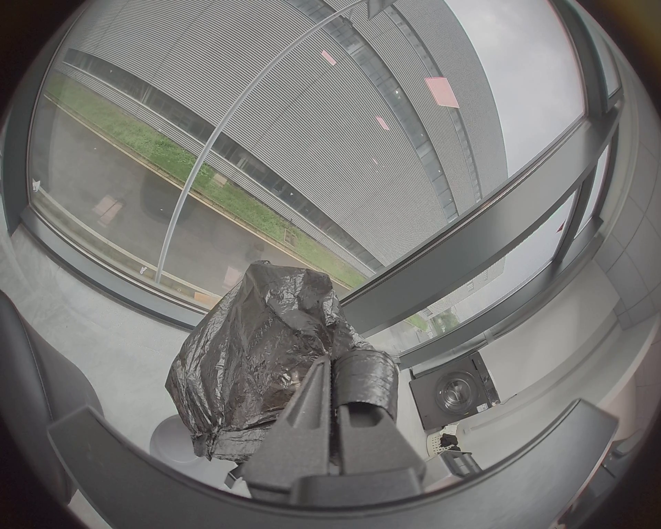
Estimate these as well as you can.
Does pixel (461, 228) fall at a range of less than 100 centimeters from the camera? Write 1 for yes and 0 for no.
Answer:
1
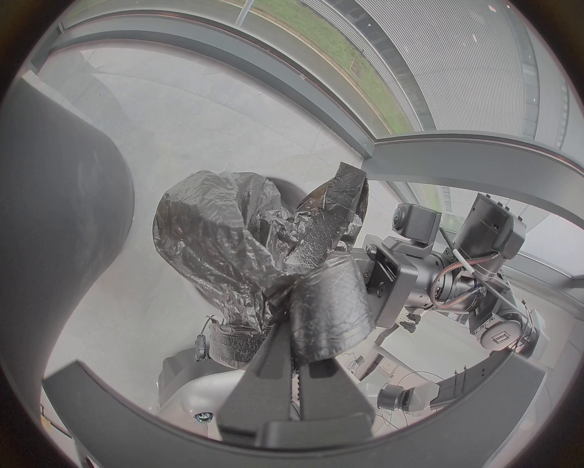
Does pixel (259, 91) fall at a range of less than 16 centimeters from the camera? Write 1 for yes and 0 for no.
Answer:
0
